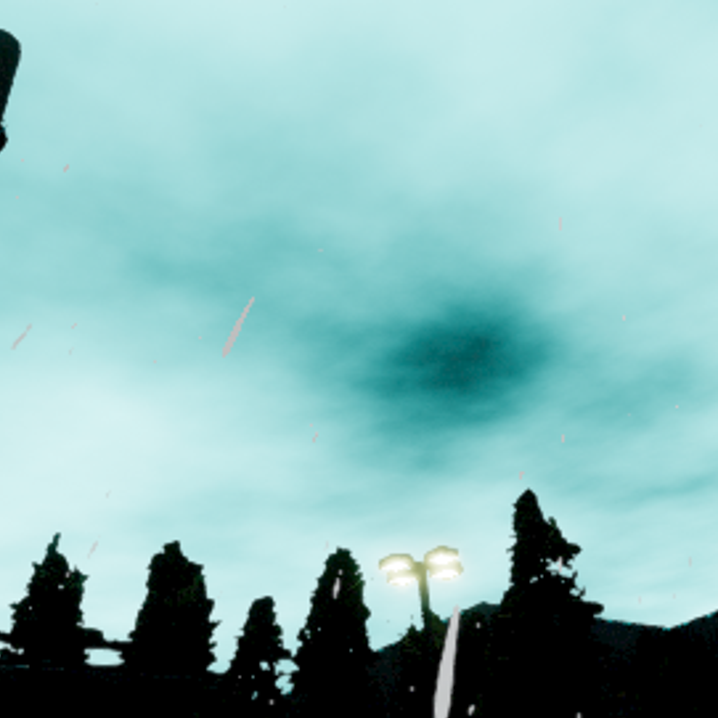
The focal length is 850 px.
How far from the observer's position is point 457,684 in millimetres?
37954

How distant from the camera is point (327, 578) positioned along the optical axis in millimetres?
40494

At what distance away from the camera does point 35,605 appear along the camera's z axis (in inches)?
1717

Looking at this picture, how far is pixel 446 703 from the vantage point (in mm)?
1861

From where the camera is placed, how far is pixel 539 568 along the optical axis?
108ft

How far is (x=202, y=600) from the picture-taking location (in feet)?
135

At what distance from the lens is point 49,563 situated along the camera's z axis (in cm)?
4534
